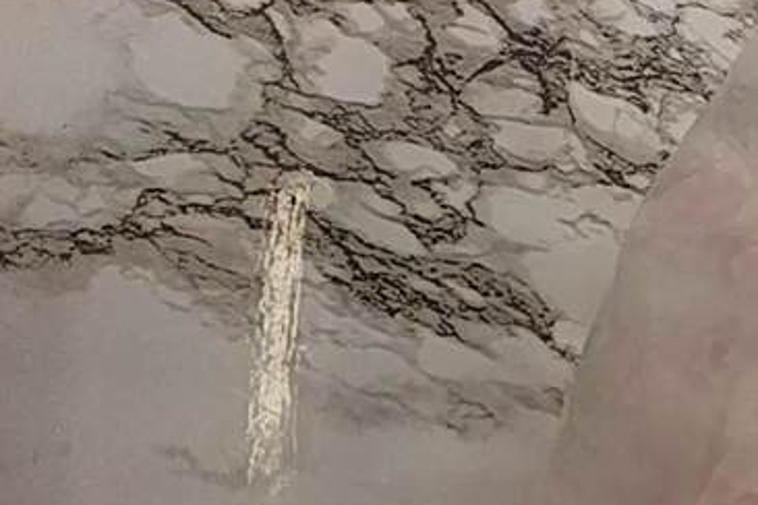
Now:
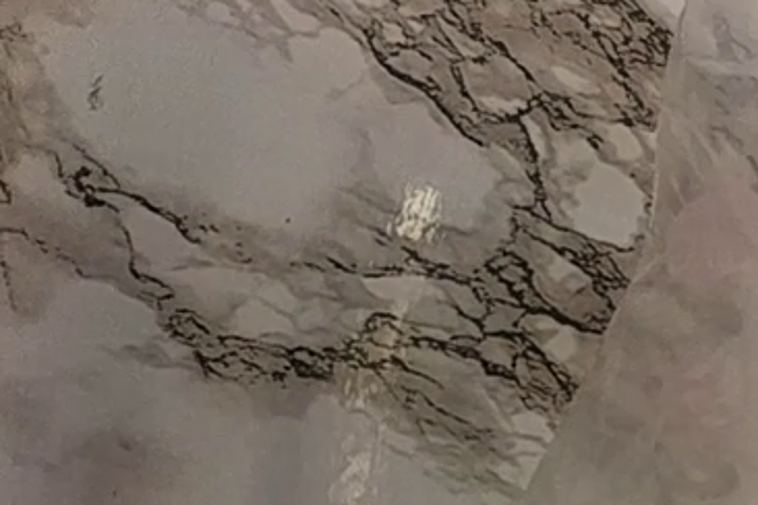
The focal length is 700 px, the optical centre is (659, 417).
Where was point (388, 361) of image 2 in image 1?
[159, 229]
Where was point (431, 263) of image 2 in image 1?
[192, 141]
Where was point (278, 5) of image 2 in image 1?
out of view
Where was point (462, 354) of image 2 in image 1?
[227, 214]
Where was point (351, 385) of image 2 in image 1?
[128, 255]
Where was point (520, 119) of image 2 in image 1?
[264, 11]
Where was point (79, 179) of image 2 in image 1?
out of view
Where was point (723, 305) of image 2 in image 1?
[480, 144]
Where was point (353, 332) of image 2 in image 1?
[127, 208]
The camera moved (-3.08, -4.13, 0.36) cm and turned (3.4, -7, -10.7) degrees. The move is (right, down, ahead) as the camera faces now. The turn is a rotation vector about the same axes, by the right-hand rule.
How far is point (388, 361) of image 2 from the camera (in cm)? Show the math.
Same point in image 1: (159, 229)
Lens distortion: too large to triangulate
Depth: about 13.6 cm
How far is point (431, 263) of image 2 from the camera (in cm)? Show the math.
Same point in image 1: (192, 141)
Lens distortion: too large to triangulate
Depth: about 14.2 cm
